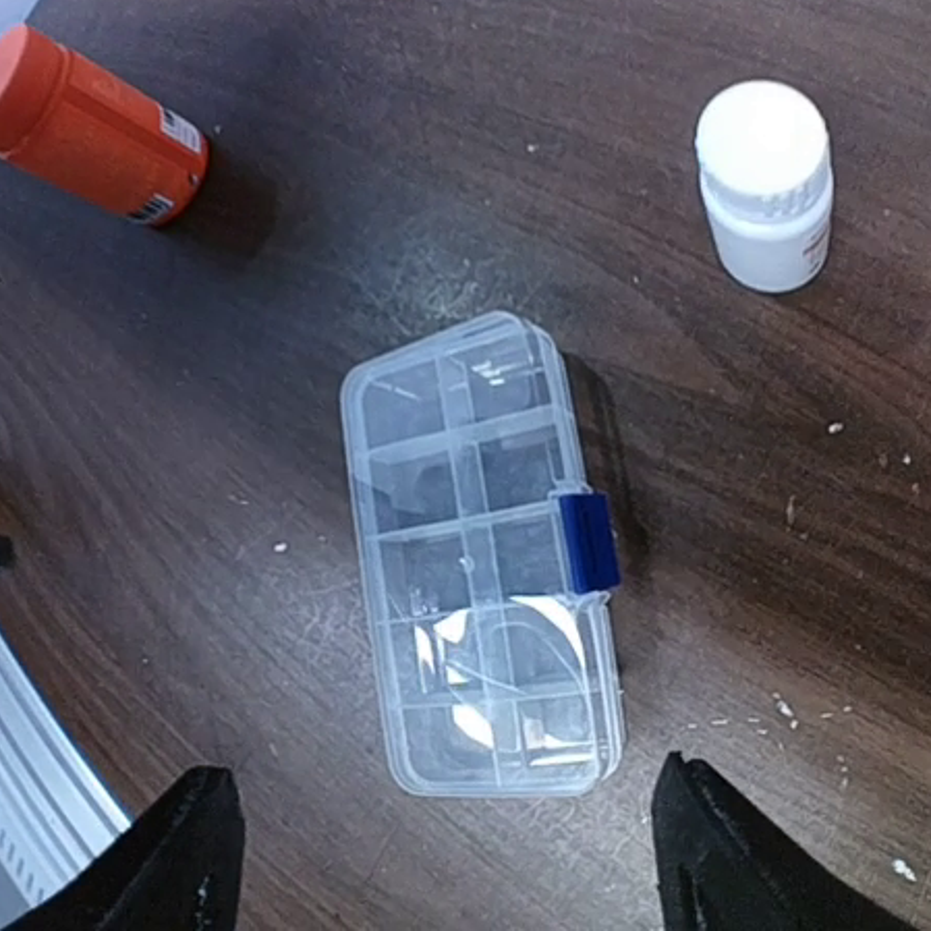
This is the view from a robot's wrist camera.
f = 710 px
Suppose I rotate this shot 90° clockwise to make it portrait. Will the white bottle at (764, 142) sit higher or lower in the frame than the round orange cap at (7, 92)?
A: lower
B: higher
A
From the camera's viewpoint, would 'go right of the round orange cap at (7, 92)' be a good hint for finding the white bottle at (764, 142)?
A: no
B: yes
B
With only the camera's flash as light, would the round orange cap at (7, 92) receive less flash light than the white bottle at (764, 142)?
A: no
B: yes
B
Suppose someone insists the white bottle at (764, 142) is not farther from the camera than the round orange cap at (7, 92). Are they wrong or right?
A: right
B: wrong
A
